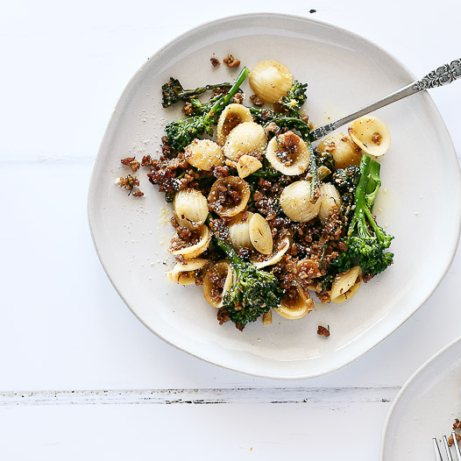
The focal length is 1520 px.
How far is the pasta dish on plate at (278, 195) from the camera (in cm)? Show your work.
Endpoints: (218, 83), (299, 318)
Physical span ~ 17.2 cm
Span in pixels = sqrt((299 - 218)**2 + (318 - 83)**2) = 249 px
Depth = focal length * physical span / span in pixels = 1520 * 17.2 / 249 = 105.0 cm
